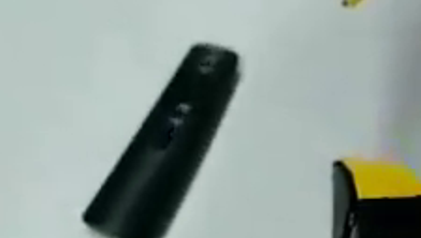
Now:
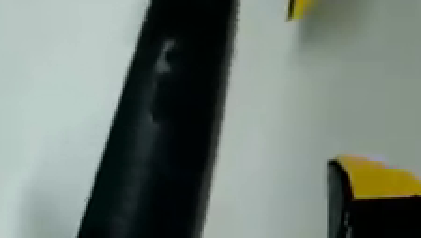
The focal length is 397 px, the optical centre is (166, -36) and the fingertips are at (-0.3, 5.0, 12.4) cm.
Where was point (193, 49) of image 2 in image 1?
[198, 111]
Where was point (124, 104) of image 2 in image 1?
[136, 140]
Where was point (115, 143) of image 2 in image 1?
[127, 161]
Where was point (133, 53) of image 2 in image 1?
[151, 109]
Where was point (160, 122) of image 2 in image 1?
[164, 151]
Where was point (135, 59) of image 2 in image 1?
[152, 112]
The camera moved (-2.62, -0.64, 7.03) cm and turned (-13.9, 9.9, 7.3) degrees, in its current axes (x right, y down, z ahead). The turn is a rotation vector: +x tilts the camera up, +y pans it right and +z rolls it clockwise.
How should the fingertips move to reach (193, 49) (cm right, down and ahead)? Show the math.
Same point in image 1: (198, 111)
Lens distortion: small
Corrected for the turn = (198, 111) rotated by (13.9, -9.9, -7.3) degrees = (141, 8)
Parallax in x = 141 − 193 = -52 px
Pixels from centre = 141 − 166 = -25 px
Depth = (focal length × move right − pixels from centre × move ahead) / parallax = (397 × (-2.62) − (-25) × 7.03) / (-52) = (-1040.14 − (-175.75)) / (-52) = -864.39 / (-52) = 16.6 cm
Right of the camera = (x − centre x) × depth / focal length = (193 − 166) × 16.6 / 397 = 1.1 cm
Down from the camera = (y − centre y) × depth / focal length = (49 − (-36)) × 16.6 / 397 = 3.6 cm
Offset = (right, down, depth) − fingertips = (1.1, 3.6, 16.6) − (-0.3, 5.0, 12.4) = (1.4, -1.4, 4.2) cm
Between the fingers? no
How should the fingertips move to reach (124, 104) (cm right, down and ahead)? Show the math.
Same point in image 1: (136, 140)
Lens distortion: too large to triangulate
Depth ≈ 14.9 cm
Right of the camera ≈ -1.7 cm
Down from the camera ≈ 5.5 cm
Offset = (right, down, depth) − fingertips = (-1.7, 5.5, 14.9) − (-0.3, 5.0, 12.4) = (-1.4, 0.5, 2.5) cm
Between the fingers? no
